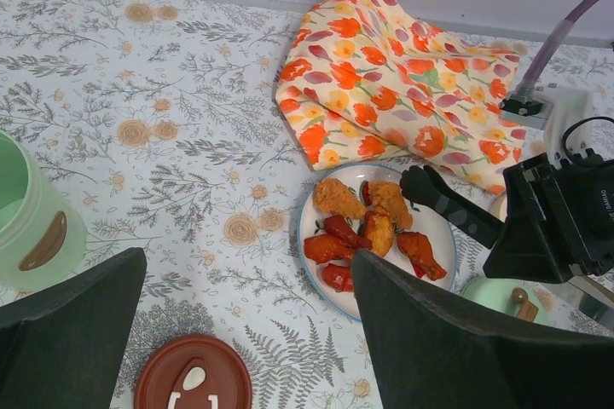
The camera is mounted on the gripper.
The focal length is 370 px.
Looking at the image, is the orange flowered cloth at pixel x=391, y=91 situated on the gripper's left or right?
Should be right.
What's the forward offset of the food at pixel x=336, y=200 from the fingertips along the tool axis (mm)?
Something like 204 millimetres.
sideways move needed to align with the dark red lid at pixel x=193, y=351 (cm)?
It's 5.9 centimetres to the left.
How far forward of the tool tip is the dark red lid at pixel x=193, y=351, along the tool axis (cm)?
Approximately 4.5 centimetres.
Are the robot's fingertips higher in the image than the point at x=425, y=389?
Yes.
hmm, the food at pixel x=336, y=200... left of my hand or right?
Right, no doubt.
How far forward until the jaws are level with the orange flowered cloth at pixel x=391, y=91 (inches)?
13.7 inches more.
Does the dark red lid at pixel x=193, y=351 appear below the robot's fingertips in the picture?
Yes.
